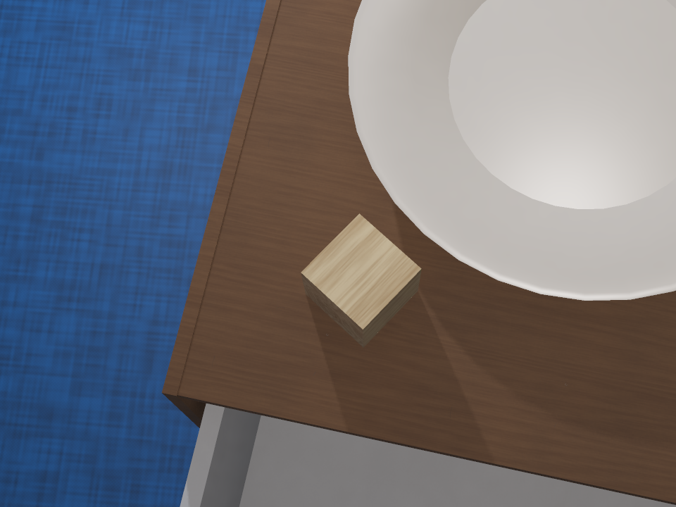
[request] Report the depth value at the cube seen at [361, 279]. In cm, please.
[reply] 40.3 cm.
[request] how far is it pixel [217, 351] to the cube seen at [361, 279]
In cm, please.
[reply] 6.7 cm.
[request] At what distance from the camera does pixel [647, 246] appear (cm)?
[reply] 42.3 cm.
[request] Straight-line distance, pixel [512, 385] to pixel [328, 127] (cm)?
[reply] 12.8 cm.
